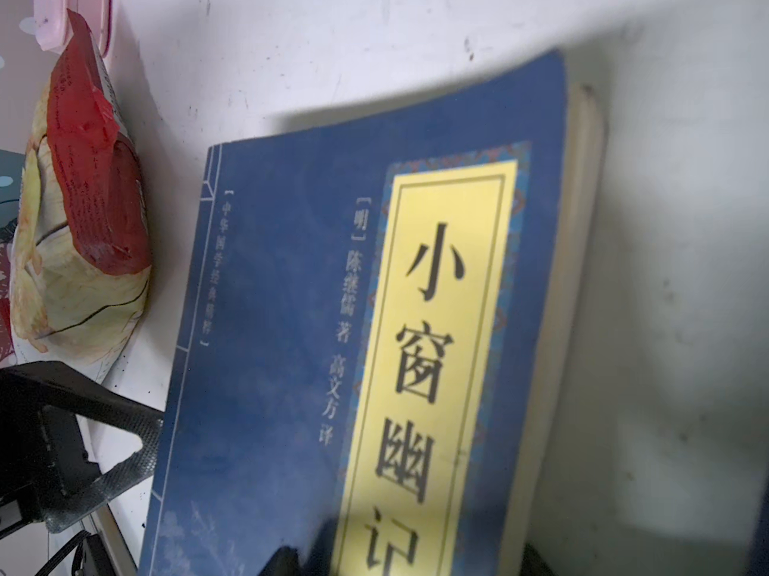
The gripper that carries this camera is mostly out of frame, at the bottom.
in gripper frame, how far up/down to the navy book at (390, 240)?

7 cm up.

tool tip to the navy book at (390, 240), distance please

7 cm.

